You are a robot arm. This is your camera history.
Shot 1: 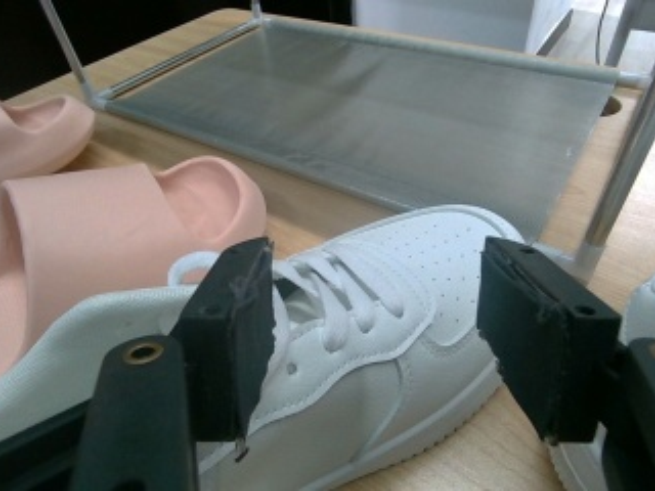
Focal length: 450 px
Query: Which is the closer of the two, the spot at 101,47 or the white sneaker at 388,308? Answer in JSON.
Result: {"result": "white sneaker at 388,308"}
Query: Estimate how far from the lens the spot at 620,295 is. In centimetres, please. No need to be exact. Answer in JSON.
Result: {"result_cm": 24}
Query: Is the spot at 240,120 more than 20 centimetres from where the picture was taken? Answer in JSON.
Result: {"result": true}
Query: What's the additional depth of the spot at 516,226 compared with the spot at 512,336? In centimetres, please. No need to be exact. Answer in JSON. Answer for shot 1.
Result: {"result_cm": 19}
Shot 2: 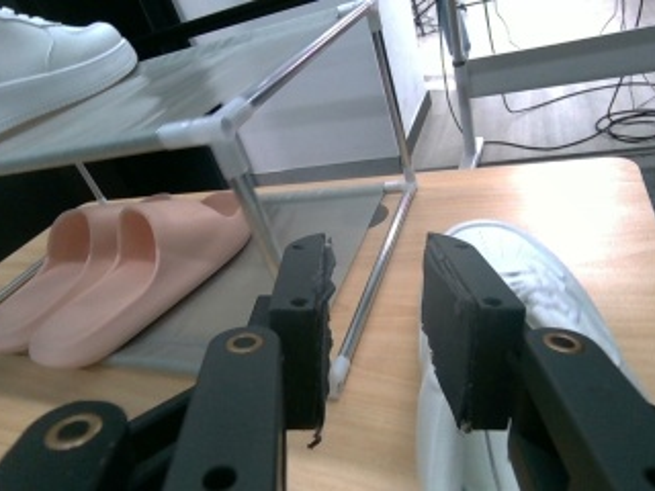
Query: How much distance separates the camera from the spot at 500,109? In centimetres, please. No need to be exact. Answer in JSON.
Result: {"result_cm": 203}
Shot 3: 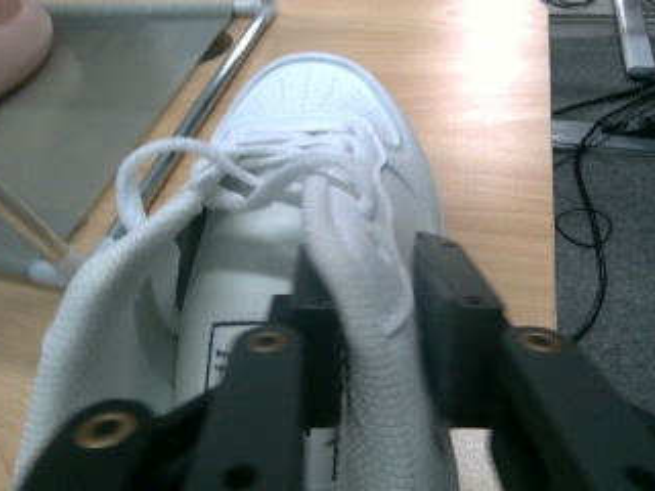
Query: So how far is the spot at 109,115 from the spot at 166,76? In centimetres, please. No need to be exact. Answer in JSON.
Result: {"result_cm": 5}
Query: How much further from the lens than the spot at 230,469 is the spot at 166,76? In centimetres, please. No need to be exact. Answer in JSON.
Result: {"result_cm": 27}
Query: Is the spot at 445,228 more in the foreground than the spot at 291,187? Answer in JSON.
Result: {"result": false}
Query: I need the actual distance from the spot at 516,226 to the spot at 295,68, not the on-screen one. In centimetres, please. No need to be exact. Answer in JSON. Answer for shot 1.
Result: {"result_cm": 31}
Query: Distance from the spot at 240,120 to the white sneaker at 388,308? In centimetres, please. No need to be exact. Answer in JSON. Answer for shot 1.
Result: {"result_cm": 31}
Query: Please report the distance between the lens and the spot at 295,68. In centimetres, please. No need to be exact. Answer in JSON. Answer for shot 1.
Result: {"result_cm": 48}
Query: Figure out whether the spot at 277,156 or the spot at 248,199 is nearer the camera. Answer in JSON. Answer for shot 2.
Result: {"result": "spot at 248,199"}
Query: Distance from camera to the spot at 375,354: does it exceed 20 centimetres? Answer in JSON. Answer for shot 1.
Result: {"result": false}
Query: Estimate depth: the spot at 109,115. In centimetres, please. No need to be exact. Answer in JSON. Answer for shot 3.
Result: {"result_cm": 30}
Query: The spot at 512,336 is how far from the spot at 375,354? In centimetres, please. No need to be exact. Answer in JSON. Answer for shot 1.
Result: {"result_cm": 7}
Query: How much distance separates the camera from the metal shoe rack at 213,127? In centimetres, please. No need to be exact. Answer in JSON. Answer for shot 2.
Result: {"result_cm": 19}
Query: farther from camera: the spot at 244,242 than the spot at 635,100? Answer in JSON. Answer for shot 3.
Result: {"result": false}
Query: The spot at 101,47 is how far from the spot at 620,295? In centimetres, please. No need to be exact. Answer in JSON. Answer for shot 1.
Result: {"result_cm": 129}
